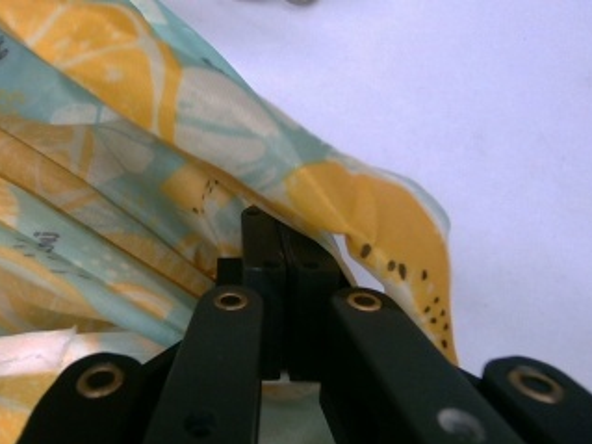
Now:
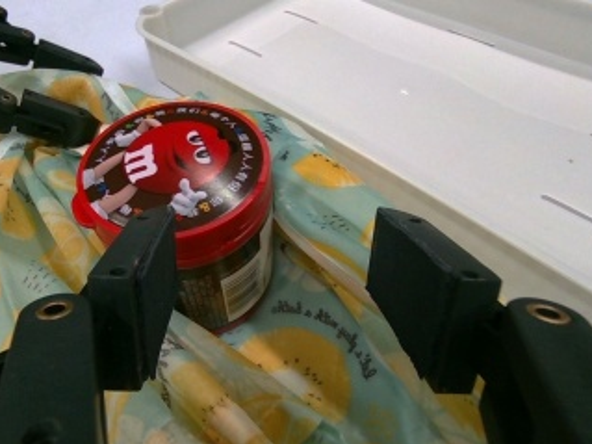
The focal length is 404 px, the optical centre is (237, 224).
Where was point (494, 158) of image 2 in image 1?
out of view
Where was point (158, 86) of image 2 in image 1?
out of view
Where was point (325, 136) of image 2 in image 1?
out of view
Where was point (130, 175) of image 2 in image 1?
out of view
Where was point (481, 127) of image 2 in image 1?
out of view
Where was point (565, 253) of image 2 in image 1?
out of view
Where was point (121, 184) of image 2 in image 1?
out of view
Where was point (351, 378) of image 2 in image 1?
out of view
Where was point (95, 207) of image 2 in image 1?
out of view
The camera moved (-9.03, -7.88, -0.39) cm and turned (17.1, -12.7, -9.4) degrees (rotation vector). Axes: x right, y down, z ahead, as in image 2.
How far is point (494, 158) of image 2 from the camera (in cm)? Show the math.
In image 1: out of view, so can't triangulate
Depth ≈ 21.8 cm
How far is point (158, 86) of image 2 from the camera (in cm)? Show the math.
In image 1: out of view, so can't triangulate
Depth ≈ 28.2 cm
